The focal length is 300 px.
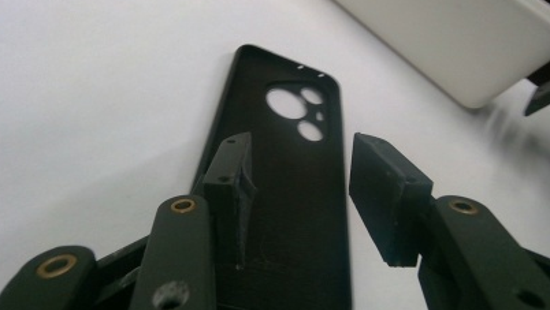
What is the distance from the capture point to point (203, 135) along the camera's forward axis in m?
0.16

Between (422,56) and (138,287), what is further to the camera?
(422,56)

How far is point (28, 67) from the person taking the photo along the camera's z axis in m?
0.14

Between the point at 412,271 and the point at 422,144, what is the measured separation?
114mm

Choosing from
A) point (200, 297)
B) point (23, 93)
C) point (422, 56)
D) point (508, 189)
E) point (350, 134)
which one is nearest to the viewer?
point (200, 297)

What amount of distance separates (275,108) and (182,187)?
0.278 feet

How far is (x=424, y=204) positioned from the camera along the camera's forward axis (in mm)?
76

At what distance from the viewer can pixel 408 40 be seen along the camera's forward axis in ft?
1.00

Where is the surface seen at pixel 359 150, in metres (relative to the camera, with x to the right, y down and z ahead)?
(0.029, -0.001, 0.102)

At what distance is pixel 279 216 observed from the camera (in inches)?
5.78

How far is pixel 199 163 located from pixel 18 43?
111mm

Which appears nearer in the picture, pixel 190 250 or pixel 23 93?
pixel 190 250

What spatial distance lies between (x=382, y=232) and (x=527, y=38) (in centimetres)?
27.2

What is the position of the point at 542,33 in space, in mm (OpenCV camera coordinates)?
(218, -99, 243)

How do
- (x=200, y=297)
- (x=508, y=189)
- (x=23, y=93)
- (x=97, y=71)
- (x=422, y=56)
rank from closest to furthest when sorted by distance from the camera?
(x=200, y=297) < (x=23, y=93) < (x=97, y=71) < (x=508, y=189) < (x=422, y=56)

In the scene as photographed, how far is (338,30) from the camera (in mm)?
299

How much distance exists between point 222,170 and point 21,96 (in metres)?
0.12

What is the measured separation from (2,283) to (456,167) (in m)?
0.28

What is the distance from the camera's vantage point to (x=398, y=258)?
3.20 inches

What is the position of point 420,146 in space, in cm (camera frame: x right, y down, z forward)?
(11.5, -0.6, 23.4)

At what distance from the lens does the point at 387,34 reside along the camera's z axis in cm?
31.6

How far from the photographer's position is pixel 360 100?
0.24 metres

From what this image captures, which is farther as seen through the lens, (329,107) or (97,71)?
(329,107)
